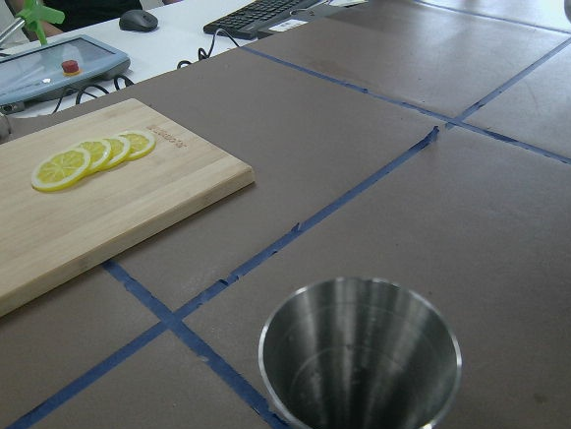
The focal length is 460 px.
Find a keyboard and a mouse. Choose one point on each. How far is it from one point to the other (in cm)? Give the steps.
Keyboard: pixel (243, 24), depth ≈ 111.0 cm
Mouse: pixel (134, 20), depth ≈ 114.7 cm
Offset across the image ≈ 28.2 cm
Depth offset = 114.7 − 111.0 = 3.7 cm
Total distance = √(offset across the image² + depth offset²) = √(28.2² + 3.7²) = 28.4 cm
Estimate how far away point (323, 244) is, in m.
0.385
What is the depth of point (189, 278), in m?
0.359
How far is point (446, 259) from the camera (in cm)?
36.8
